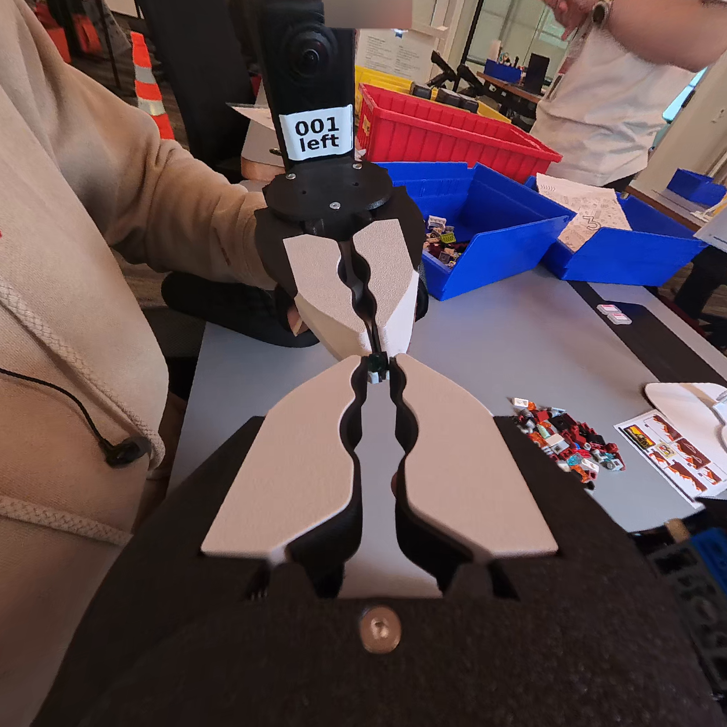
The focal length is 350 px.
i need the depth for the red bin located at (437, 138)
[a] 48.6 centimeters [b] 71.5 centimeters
b
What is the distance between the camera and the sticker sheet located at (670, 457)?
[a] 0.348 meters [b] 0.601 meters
a
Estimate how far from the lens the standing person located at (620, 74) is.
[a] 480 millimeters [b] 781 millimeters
b
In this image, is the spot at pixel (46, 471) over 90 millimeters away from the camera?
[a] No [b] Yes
b
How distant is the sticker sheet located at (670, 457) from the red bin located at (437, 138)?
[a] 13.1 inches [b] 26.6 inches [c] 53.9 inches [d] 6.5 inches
b
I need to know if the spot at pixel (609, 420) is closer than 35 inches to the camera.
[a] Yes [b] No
a
